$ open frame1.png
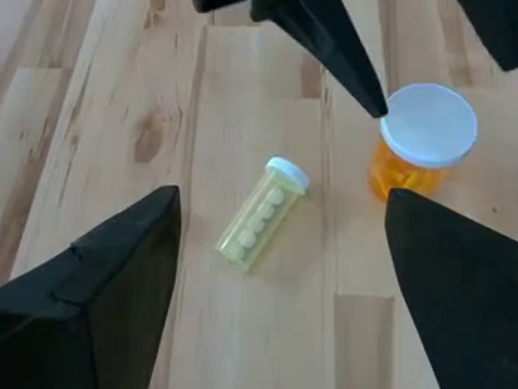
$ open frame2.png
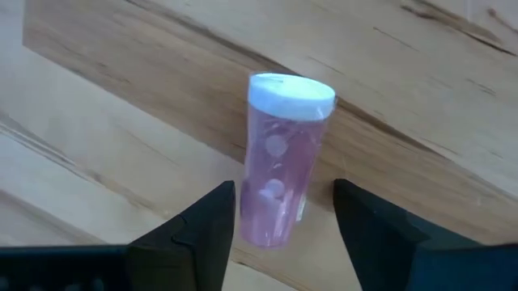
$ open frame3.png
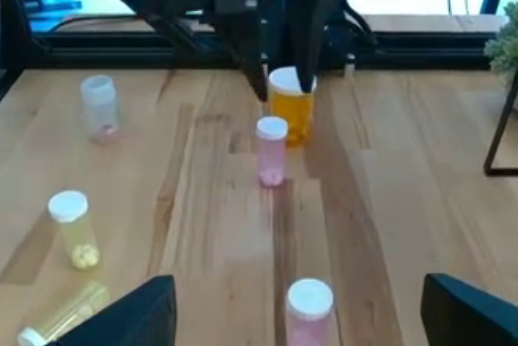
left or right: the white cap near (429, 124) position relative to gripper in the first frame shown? right
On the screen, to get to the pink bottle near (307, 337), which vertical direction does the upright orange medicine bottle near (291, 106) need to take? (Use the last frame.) down
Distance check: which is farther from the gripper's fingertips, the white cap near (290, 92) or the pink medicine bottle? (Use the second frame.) the white cap
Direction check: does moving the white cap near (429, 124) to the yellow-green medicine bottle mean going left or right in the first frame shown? left
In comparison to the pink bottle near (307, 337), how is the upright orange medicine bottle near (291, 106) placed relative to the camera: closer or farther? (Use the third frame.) farther
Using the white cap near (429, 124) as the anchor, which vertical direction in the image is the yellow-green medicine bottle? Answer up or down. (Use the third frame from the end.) down
